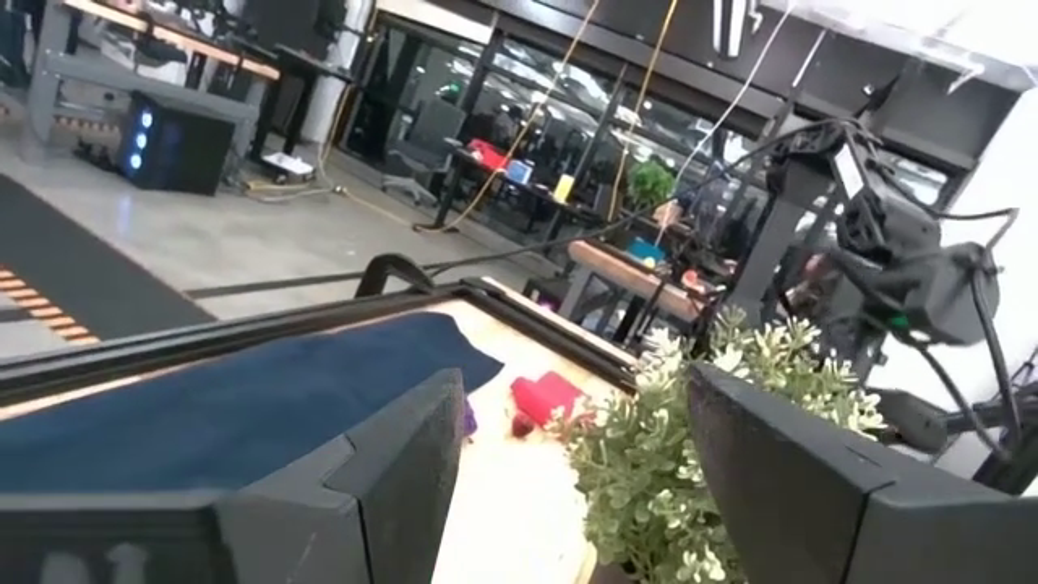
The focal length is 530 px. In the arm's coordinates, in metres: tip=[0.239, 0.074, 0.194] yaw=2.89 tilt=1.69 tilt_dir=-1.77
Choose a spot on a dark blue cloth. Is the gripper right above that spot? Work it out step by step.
Dark blue cloth: at (229, 398)
Going straight down, the gripper lands: below the picture
Error right in the picture ≈ -0.150 m
Error up in the picture ≈ 0.238 m
Picture right, in the arm's axes = (cos(yaw), sin(yaw)) = (cos(2.89), sin(2.89)) = (-0.969, 0.249)
Picture up, in the arm's axes = (-sin(yaw), cos(yaw)) = (-0.249, -0.969)
Move = error right * picture right + error up * picture up = -0.150 * (-0.969, 0.249) + 0.238 * (-0.249, -0.969) = (0.086, -0.268) m
Goal = tip + move = (0.239, 0.074) + (0.086, -0.268) = (0.325, -0.194) m
Distance to move = sqrt(0.086^2 + (-0.268)^2) = 0.281 m
Lined up (within 0.02 m)? 0.281 >= 0.02, so no
